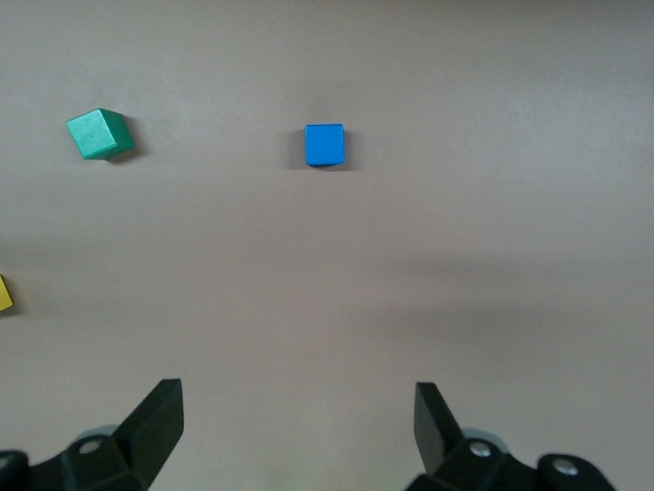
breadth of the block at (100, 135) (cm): 6.5
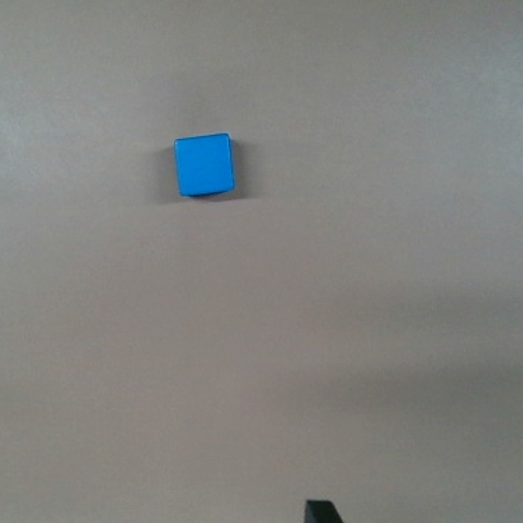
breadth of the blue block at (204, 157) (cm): 5.0
